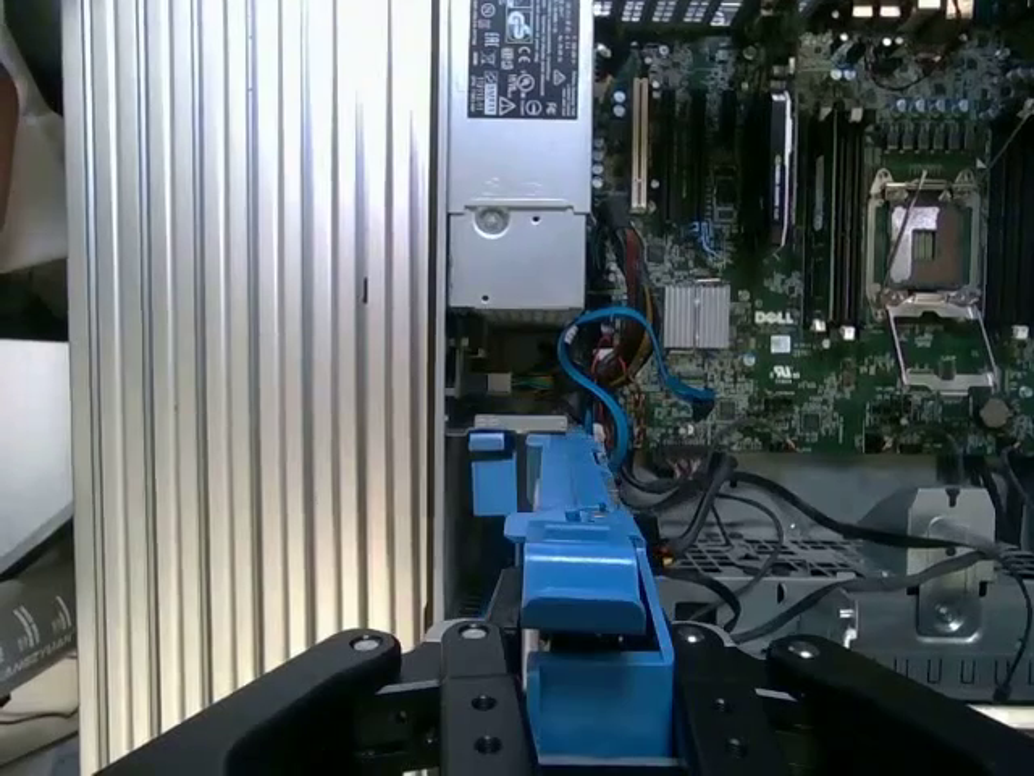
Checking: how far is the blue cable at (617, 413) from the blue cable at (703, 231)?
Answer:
16.5 cm
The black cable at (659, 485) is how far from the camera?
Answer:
43.4 cm
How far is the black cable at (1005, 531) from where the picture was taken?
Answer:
44.1 cm
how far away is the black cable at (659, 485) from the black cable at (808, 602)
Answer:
12.1 cm
